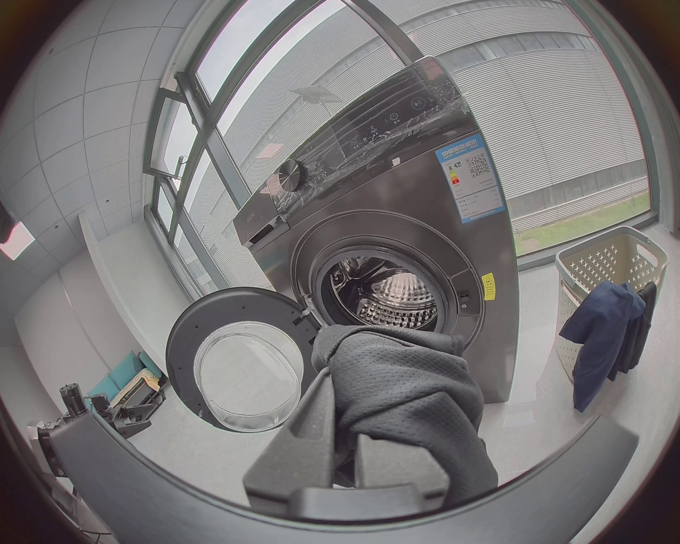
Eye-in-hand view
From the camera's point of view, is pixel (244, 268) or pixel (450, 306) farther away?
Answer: Pixel (244, 268)
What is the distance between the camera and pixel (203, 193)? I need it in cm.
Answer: About 165.1cm
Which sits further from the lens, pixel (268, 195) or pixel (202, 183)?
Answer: Pixel (202, 183)
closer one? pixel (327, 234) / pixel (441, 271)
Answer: Pixel (441, 271)
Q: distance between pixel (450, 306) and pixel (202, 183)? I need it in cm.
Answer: About 235.5cm
